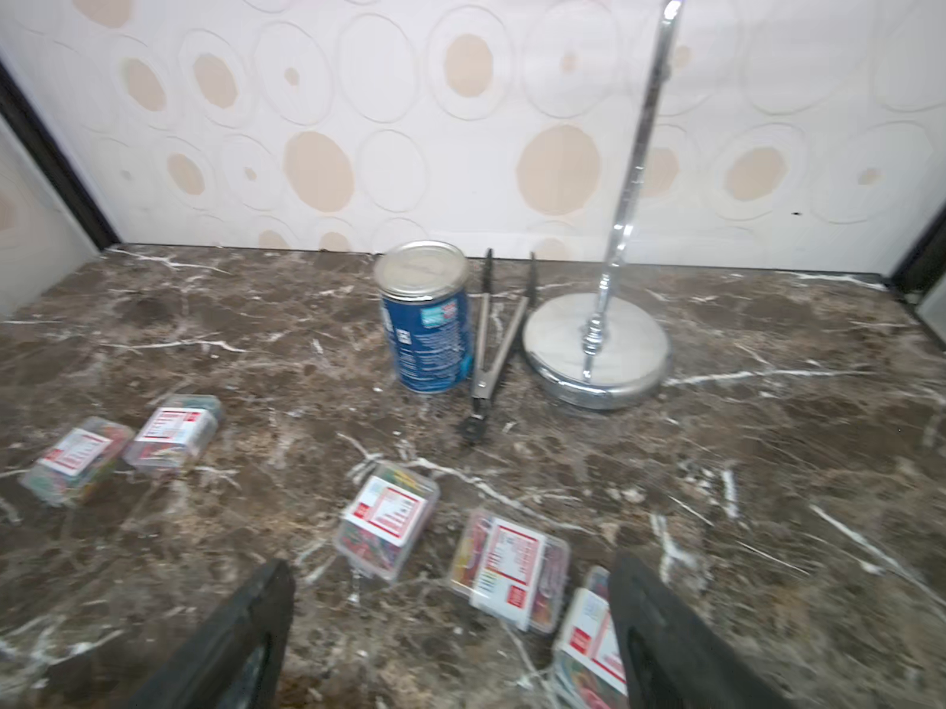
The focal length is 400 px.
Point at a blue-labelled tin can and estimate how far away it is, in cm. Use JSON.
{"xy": [421, 272], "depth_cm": 34.3}
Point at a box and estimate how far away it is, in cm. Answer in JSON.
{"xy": [511, 562], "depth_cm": 25.5}
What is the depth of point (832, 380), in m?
0.37
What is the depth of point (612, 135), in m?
0.47
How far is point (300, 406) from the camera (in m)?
0.40
